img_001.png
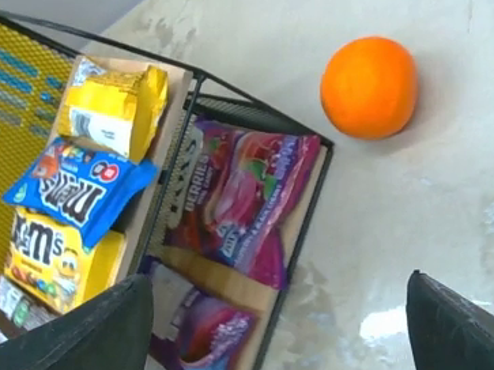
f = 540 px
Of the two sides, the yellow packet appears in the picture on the left.
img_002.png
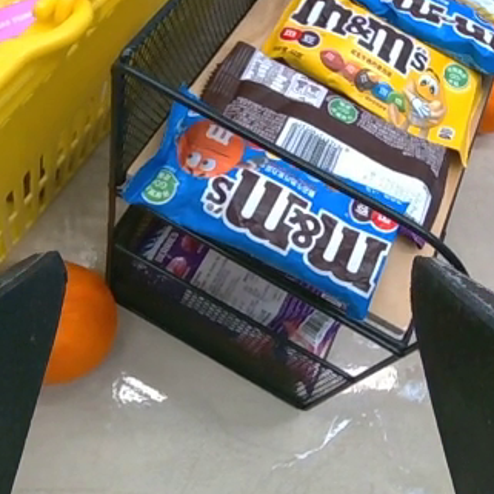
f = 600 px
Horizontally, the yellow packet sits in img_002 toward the right.
